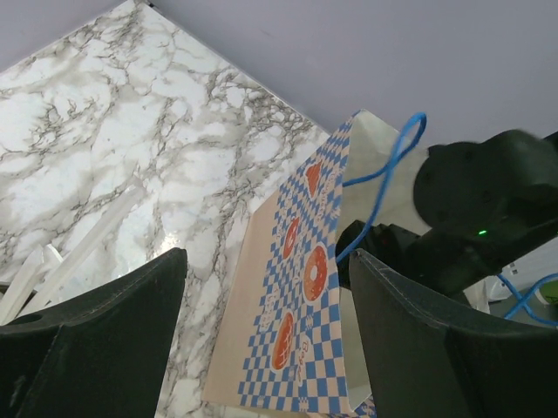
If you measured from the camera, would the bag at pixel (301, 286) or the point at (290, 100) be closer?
bag at pixel (301, 286)

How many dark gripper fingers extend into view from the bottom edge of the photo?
Two

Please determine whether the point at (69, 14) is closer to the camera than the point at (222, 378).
no

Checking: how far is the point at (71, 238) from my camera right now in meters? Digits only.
0.436

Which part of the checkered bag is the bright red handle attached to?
The handle is blue, not red.

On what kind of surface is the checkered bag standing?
A white, grey-veined marble-patterned surface

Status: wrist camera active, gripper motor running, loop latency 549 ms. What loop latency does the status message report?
549 ms

